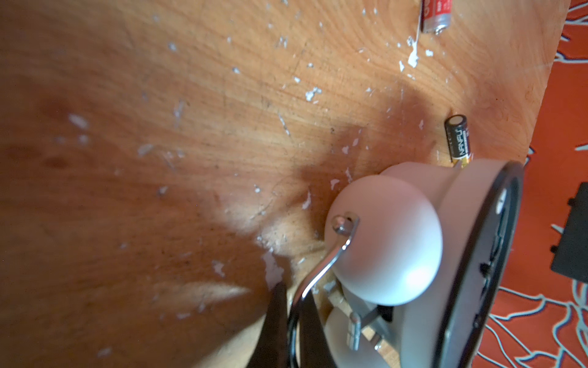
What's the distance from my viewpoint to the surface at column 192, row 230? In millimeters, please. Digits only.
68
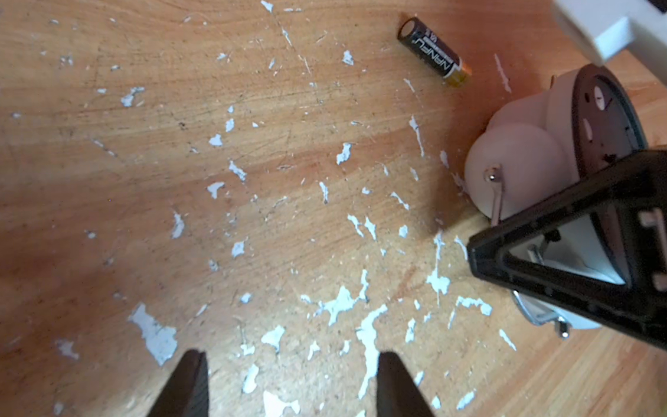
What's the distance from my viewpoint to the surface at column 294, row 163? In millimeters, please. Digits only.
166
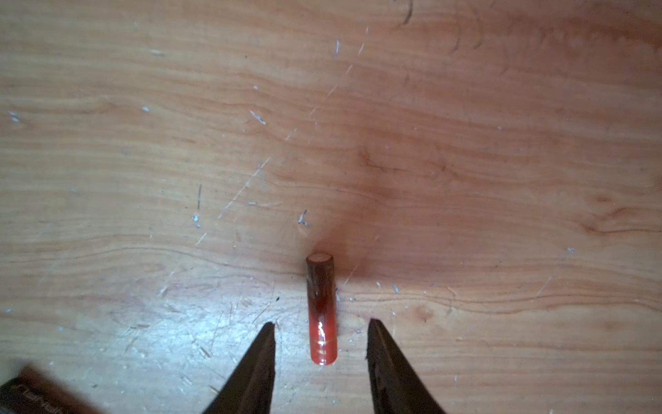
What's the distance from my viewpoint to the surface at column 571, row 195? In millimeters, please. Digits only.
120
